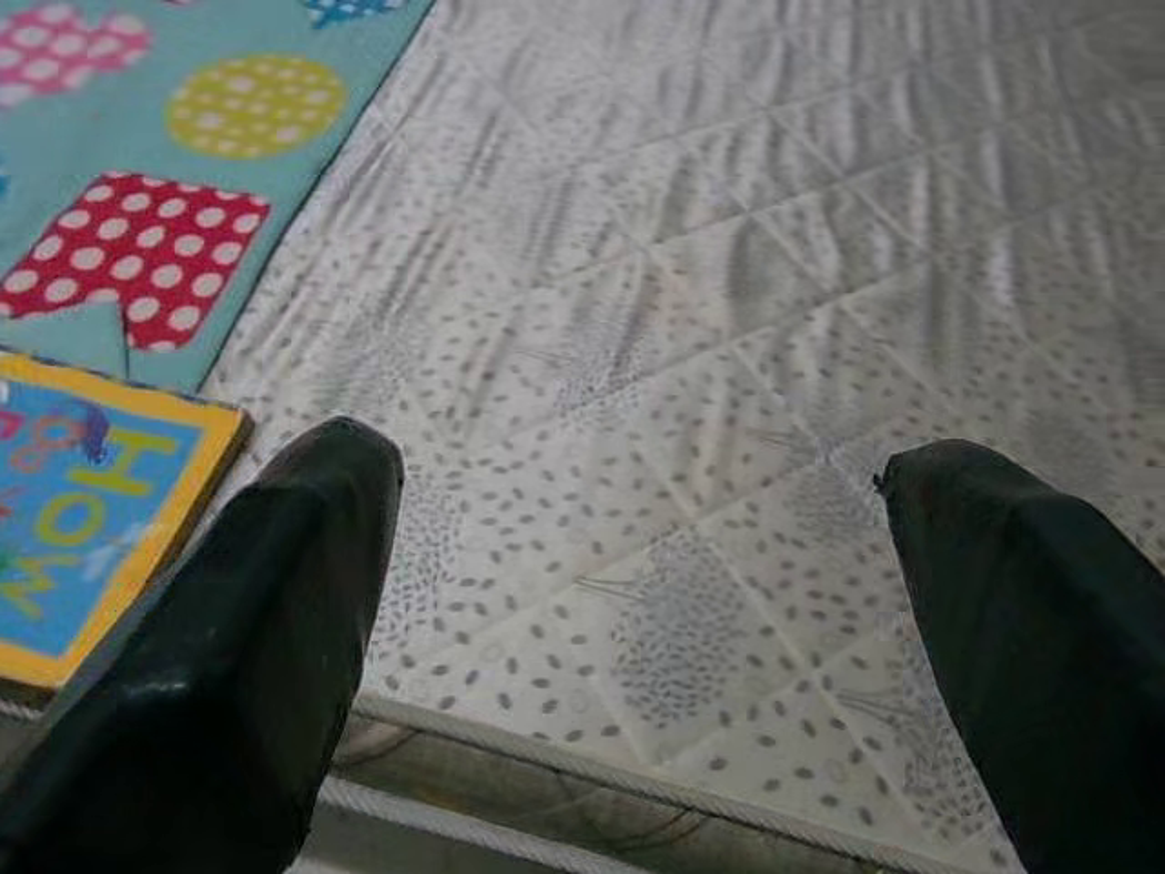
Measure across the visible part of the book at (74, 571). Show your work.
Physical size ≈ 17.0 cm
Opposite edges: (44, 688), (123, 385)
Size in the image = √((123 - 44)² + (688 - 385)²) = 313 px
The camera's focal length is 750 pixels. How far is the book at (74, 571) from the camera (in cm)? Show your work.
Depth = focal length × physical size / size in the image = 750 × 17.0 / 313 = 40.7 cm
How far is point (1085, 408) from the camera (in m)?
0.501
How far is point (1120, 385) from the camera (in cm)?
51.5
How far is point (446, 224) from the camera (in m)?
0.535
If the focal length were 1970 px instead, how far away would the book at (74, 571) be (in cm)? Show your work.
Depth = focal length × physical size / size in the image = 1970 × 17.0 / 313 = 107.0 cm
